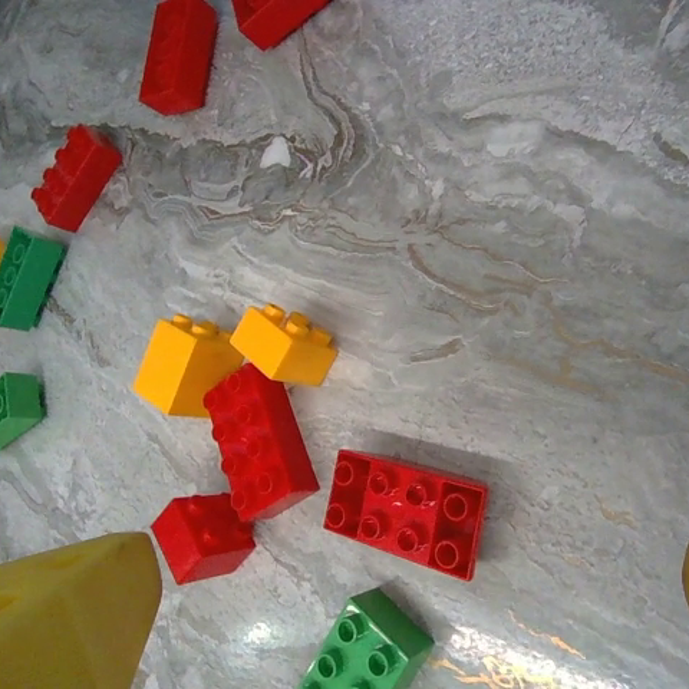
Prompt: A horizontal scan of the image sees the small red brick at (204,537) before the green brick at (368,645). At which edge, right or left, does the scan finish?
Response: Right.

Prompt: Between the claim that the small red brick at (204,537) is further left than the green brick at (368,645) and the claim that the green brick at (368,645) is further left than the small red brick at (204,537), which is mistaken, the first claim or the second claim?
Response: The second claim.

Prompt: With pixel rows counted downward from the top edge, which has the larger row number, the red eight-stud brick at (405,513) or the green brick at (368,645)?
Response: The green brick.

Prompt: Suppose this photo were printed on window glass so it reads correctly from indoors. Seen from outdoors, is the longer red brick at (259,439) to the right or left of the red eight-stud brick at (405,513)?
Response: Right.

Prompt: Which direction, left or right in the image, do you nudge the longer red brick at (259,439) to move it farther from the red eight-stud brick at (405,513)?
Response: Left.

